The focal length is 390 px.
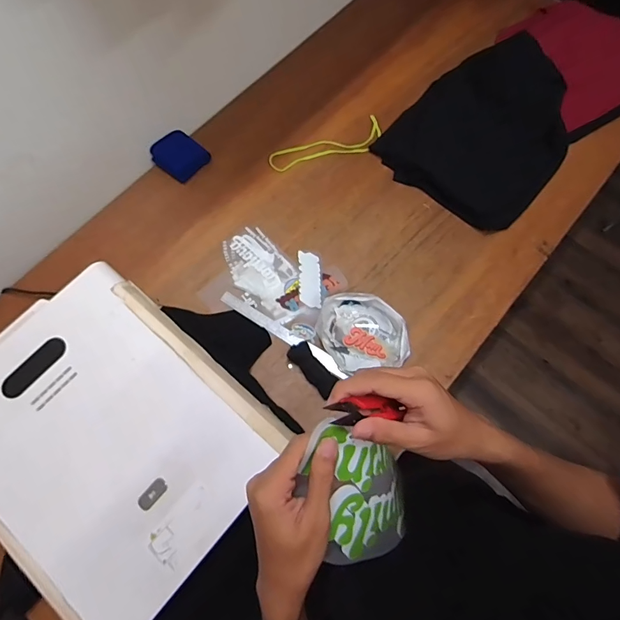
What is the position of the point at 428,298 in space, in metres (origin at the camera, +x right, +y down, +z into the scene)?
(0.266, -0.026, 0.883)

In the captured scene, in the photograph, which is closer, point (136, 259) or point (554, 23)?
point (136, 259)

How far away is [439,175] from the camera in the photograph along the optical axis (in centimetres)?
99.8

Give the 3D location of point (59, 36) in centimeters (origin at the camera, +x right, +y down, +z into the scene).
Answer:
(-48.1, -52.5, 75.5)

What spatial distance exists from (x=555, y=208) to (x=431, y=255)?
31.9cm

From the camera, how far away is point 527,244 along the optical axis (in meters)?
0.930

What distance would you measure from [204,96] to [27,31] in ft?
1.458

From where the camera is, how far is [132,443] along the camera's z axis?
0.634m

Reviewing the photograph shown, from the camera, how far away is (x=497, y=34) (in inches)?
48.11

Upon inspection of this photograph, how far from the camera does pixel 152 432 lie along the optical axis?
2.098 feet

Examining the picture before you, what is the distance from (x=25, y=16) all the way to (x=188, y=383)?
2.326 feet

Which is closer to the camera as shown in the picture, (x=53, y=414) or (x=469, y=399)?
(x=53, y=414)

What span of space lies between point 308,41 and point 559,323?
1476 mm

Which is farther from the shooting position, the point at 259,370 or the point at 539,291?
the point at 539,291

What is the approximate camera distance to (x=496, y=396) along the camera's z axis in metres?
1.602

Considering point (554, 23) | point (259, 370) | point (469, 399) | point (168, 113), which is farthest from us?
point (469, 399)

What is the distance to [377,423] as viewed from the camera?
30.4 cm

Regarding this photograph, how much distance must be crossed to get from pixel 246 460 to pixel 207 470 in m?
0.062

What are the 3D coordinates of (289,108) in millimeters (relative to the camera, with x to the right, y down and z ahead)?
(-55, -555, 1088)

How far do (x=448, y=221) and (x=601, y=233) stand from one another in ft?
4.290

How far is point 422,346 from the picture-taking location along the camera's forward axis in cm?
85.0

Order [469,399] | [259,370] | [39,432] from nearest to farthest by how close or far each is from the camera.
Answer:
[39,432] → [259,370] → [469,399]

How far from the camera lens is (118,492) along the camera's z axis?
1.999ft
